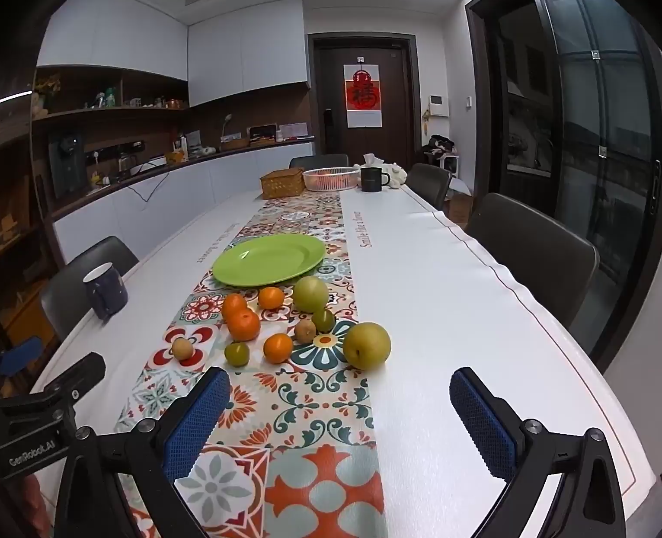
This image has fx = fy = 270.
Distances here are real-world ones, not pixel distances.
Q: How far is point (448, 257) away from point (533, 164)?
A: 2.70 m
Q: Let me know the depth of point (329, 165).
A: 1.49 m
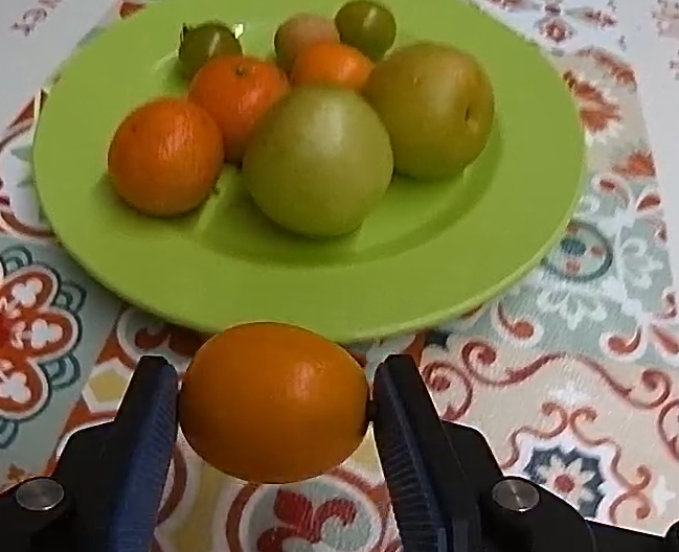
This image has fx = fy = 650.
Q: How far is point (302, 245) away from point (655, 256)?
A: 0.13 m
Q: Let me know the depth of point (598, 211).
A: 0.24 m
